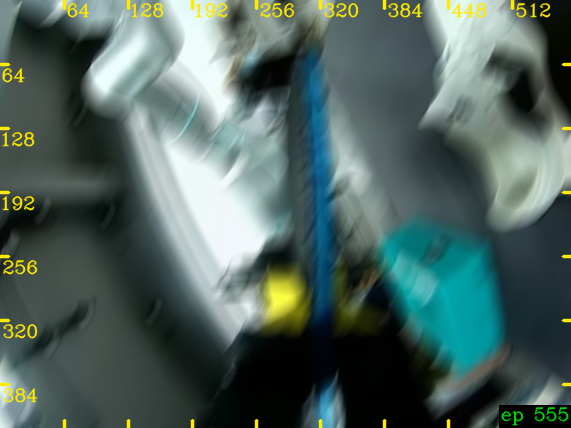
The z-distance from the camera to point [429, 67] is 34.1 centimeters.
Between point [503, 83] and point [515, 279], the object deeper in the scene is point [515, 279].
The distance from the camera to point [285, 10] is 302.3 centimeters.
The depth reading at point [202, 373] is 311.3 centimeters.
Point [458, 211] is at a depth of 46.7 centimeters.
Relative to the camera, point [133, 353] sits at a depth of 222.8 centimeters.
